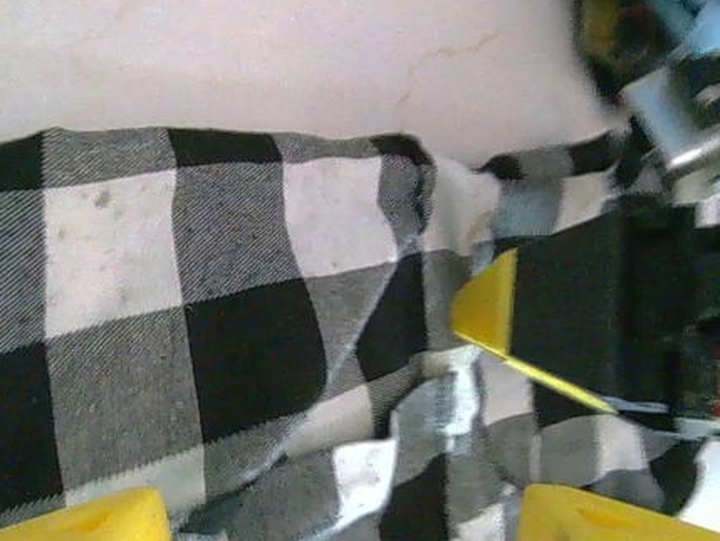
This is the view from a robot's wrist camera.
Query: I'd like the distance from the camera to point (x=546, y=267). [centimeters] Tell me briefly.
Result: Point (x=546, y=267) is at a depth of 21.4 cm.
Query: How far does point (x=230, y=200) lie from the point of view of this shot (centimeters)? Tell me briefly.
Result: Point (x=230, y=200) has a depth from the camera of 19.8 cm.
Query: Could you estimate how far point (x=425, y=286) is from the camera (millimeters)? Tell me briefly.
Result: Point (x=425, y=286) is at a depth of 250 mm.
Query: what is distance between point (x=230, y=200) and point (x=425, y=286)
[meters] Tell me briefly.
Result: Point (x=230, y=200) and point (x=425, y=286) sit about 0.087 m from each other.
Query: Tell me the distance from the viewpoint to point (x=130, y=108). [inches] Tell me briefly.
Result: The camera is separated from point (x=130, y=108) by 8.7 in.
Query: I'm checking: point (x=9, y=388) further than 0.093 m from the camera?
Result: yes
